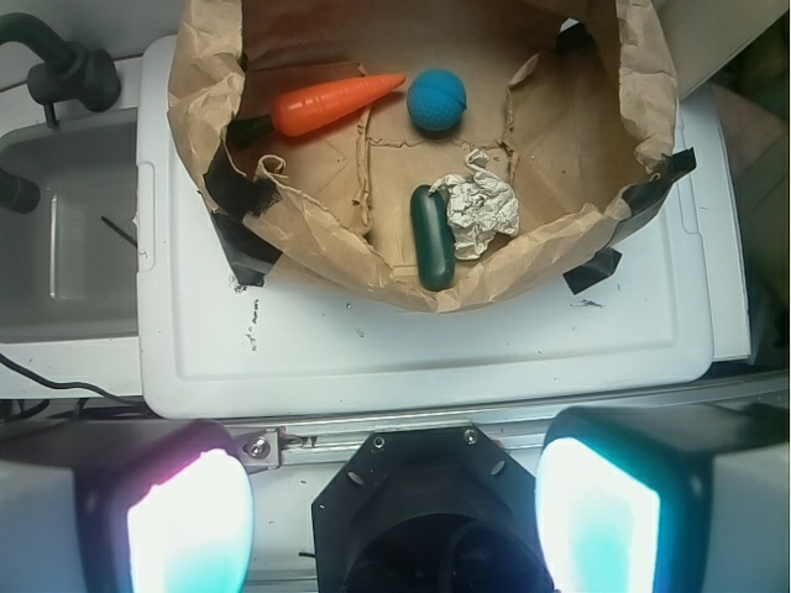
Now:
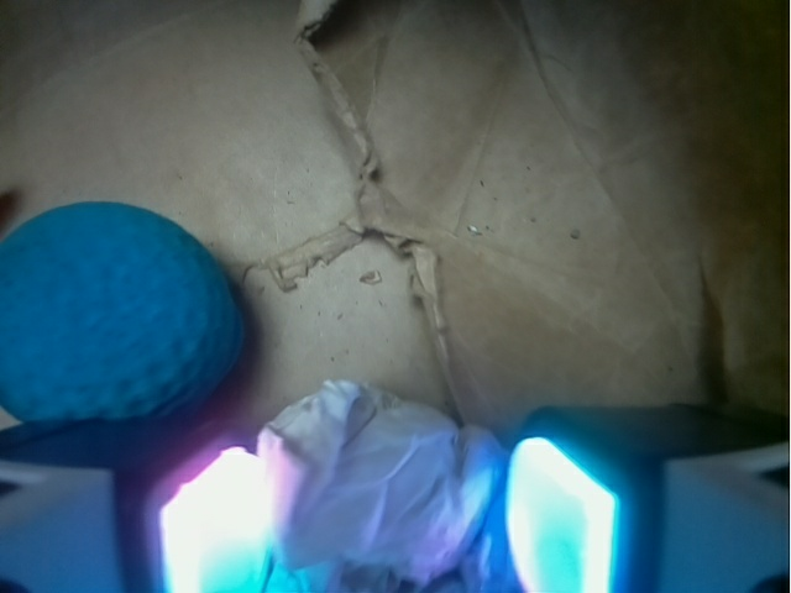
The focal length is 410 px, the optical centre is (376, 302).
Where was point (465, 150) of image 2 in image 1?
[539, 133]
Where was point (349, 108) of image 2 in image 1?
[511, 108]
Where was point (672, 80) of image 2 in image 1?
[608, 133]
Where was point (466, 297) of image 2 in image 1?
[522, 173]
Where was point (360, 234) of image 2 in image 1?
[499, 144]
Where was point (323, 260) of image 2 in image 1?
[485, 148]
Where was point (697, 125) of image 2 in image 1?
[610, 148]
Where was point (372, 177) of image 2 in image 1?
[510, 129]
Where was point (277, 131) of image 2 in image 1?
[487, 107]
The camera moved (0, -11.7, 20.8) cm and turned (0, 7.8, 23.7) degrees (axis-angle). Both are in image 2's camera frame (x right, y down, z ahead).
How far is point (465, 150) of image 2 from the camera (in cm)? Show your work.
Same point in image 1: (539, 133)
Lens distortion: small
Without the rotation = (539, 133) rotated by (0, -7.8, -23.7) degrees = (401, 100)
Shift in x = 401 − 465 = -64 px
Pixels from centre = 401 − 376 = 25 px
Depth = (focal length × move right − pixels from centre × move ahead) / shift = (410 × 0 − 25 × 20.8) / (-64) = (0 − 520) / (-64) = -520 / (-64) = 8.1 cm
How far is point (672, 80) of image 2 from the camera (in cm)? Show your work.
Same point in image 1: (608, 133)
Lens distortion: too large to triangulate
Estimated depth ≈ 8.0 cm
